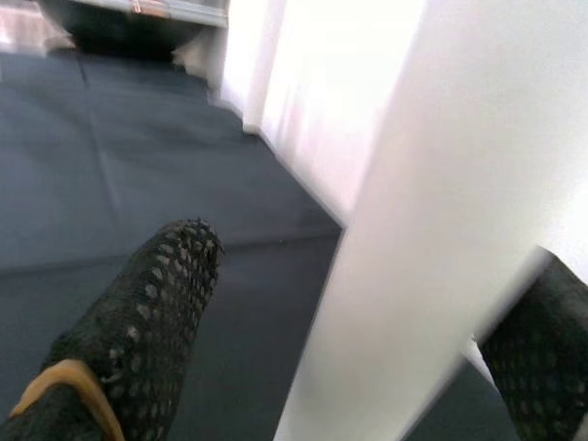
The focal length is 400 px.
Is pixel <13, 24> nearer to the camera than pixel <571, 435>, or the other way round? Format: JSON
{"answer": "pixel <571, 435>"}

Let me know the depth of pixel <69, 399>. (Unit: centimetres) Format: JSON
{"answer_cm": 5.5}

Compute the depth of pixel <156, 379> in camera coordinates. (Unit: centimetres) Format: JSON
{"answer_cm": 6.4}

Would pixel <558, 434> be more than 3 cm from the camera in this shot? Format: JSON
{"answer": true}

